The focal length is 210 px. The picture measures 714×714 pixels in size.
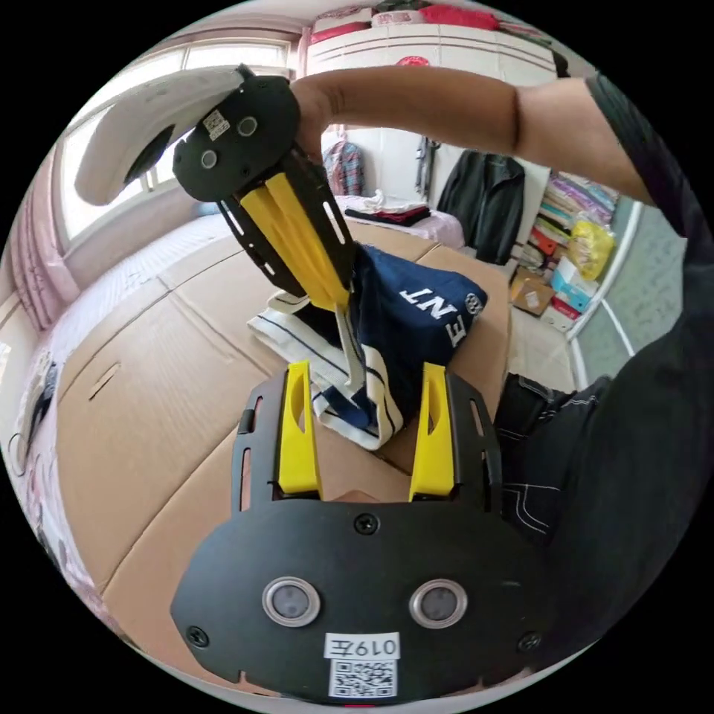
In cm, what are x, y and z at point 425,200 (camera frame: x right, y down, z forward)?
(69.5, -173.2, 180.0)

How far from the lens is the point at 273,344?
333mm

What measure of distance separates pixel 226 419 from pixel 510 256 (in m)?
2.378

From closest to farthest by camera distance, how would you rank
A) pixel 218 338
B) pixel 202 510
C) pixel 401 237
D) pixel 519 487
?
pixel 202 510, pixel 519 487, pixel 218 338, pixel 401 237

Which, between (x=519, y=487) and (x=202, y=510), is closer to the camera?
(x=202, y=510)

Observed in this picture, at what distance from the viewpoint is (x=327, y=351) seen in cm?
30.6

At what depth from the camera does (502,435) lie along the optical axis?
30.6 centimetres

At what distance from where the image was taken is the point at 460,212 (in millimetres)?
1563

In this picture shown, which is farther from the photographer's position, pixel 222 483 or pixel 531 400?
pixel 531 400

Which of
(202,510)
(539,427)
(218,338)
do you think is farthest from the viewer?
(218,338)

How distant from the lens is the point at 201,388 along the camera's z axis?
27.8cm

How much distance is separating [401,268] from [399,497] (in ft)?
1.373

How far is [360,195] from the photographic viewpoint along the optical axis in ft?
6.666

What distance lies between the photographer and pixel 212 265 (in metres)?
0.586

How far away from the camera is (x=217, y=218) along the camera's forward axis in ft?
4.196

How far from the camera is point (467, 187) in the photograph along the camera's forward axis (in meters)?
1.385

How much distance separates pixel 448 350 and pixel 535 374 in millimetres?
1570

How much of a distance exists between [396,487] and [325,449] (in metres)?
0.096

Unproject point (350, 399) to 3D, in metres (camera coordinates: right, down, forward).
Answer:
(-0.013, 0.048, 0.260)

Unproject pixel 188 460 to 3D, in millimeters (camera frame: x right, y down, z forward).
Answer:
(-234, 133, 206)

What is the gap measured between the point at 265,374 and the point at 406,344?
0.215 metres

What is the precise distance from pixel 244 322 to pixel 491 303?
1.937 feet
